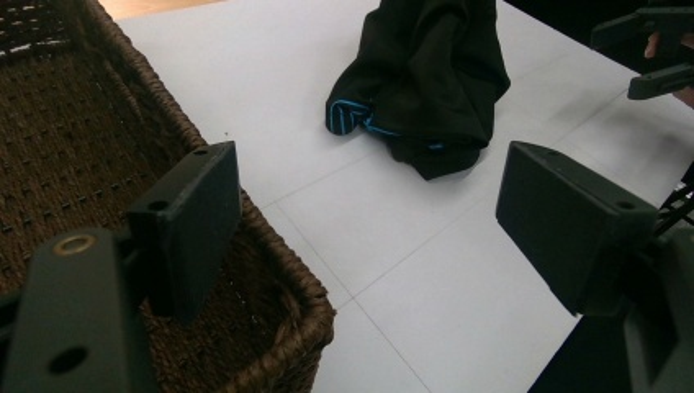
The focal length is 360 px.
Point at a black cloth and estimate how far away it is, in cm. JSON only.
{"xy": [423, 84], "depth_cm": 28.8}
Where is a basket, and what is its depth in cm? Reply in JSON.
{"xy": [97, 130], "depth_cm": 27.3}
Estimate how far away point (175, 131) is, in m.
0.136
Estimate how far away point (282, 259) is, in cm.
10.5
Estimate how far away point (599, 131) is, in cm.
40.1
